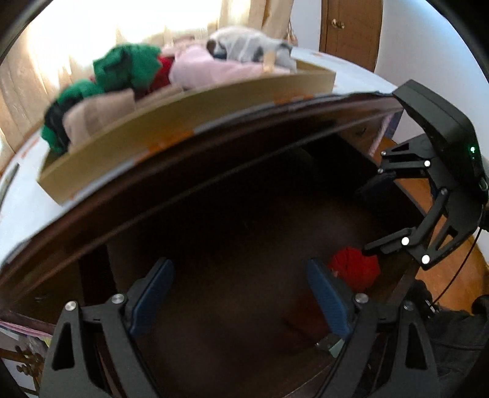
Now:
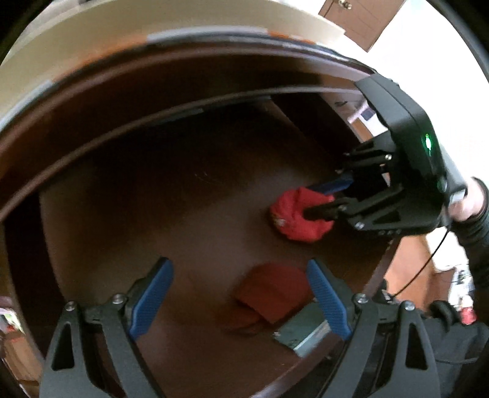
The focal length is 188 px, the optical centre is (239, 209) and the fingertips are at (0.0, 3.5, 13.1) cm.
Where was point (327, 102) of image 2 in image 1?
[345, 139]
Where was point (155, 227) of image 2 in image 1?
[213, 270]
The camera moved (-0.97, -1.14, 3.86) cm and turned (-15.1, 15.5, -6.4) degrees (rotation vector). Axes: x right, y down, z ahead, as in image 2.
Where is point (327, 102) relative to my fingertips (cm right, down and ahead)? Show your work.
Same point in image 1: (345, 139)
Lens distortion: too large to triangulate
Estimated depth ≈ 22.8 cm
Right of the camera ≈ 13.3 cm
Down from the camera ≈ -16.2 cm
From the fingertips = (right, down, depth) - fingertips = (13.3, -16.2, 22.8) - (0.0, 3.5, 13.1) = (13.3, -19.7, 9.7) cm
Between the fingers? no
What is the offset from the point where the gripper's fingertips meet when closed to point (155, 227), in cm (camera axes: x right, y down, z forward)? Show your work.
Same point in image 1: (213, 270)
Lens distortion: too large to triangulate
Estimated depth ≈ 18.3 cm
Right of the camera ≈ -8.8 cm
Down from the camera ≈ 2.0 cm
From the fingertips = (right, down, depth) - fingertips = (-8.8, 2.0, 18.3) - (0.0, 3.5, 13.1) = (-8.8, -1.5, 5.2) cm
Between the fingers? no
